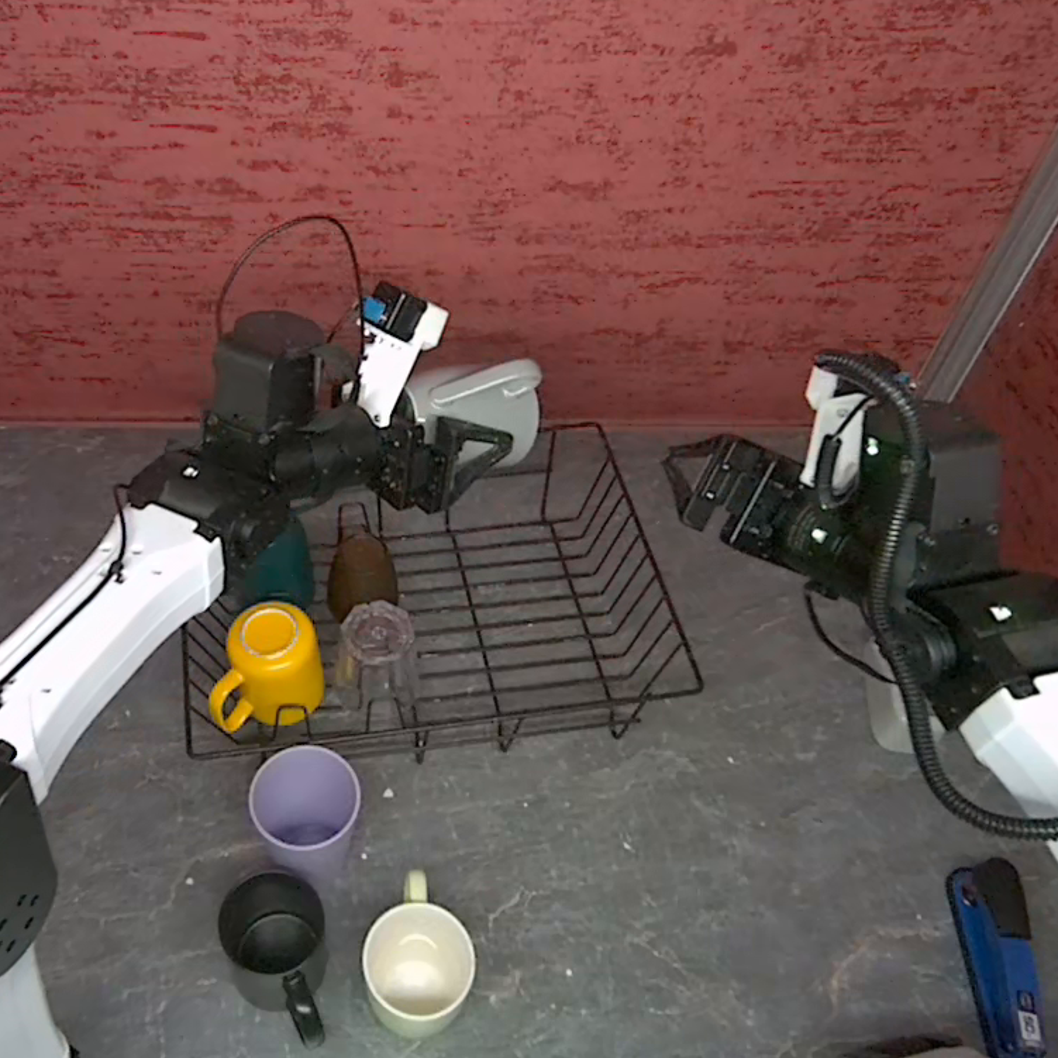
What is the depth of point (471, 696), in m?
0.999
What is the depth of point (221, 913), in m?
0.777
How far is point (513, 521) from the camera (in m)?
1.152
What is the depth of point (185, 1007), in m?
0.821
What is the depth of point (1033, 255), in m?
1.059
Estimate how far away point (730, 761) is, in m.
0.968
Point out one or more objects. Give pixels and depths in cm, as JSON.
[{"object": "lilac plastic cup", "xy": [306, 798], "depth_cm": 83.2}, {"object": "cream mug", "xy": [420, 961], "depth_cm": 82.7}, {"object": "black mug", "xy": [272, 929], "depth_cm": 84.2}]
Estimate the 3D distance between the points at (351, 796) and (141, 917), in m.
0.224
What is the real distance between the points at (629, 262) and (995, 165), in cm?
36.1
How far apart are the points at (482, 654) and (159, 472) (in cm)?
48.9
